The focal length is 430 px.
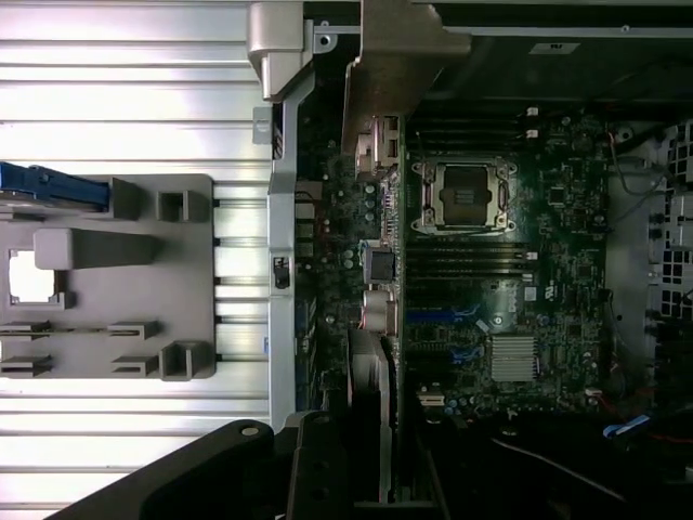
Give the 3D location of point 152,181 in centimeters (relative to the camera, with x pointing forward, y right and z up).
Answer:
(43.2, -19.7, 8.5)

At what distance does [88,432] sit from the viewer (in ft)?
1.466

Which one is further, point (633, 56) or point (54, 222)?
point (54, 222)

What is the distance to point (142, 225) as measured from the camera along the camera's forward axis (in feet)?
1.420

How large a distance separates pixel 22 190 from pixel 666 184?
0.559 meters

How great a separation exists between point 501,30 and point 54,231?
1.068ft

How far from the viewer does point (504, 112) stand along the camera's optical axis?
412mm

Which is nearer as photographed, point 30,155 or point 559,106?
point 559,106

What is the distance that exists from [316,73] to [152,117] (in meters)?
0.231

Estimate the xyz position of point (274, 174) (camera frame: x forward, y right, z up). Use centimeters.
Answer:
(28.1, -4.7, 6.0)

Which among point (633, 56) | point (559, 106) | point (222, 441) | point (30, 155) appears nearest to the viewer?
point (222, 441)

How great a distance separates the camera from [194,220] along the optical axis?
0.410 m

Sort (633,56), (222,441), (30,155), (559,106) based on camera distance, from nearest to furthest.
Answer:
(222,441) < (633,56) < (559,106) < (30,155)

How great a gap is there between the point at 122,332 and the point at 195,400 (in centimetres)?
10.2

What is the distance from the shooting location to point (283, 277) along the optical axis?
0.887 feet

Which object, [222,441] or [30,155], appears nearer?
[222,441]

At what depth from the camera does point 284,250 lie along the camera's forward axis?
269mm

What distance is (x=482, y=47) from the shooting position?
0.295m

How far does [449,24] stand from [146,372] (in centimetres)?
39.5

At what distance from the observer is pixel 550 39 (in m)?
0.278

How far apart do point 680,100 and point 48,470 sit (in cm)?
72.9

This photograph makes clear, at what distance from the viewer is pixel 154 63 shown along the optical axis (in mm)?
431

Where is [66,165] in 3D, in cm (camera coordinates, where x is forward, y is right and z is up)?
(43.7, -28.9, 10.4)
